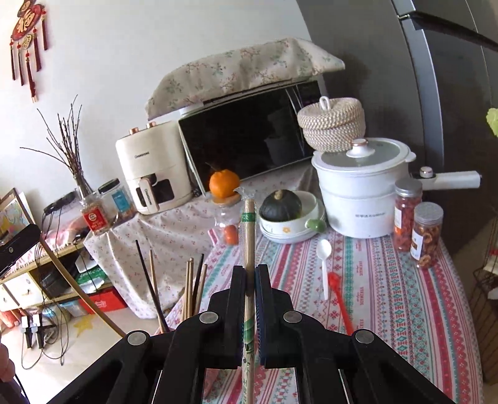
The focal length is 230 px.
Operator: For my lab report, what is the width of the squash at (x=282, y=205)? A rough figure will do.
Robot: 10 cm
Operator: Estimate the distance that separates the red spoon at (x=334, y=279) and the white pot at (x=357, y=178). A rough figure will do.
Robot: 20 cm
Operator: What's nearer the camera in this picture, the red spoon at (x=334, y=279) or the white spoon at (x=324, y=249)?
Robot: the red spoon
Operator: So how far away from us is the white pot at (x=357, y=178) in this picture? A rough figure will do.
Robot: 41 cm
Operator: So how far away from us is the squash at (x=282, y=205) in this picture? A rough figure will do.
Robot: 55 cm
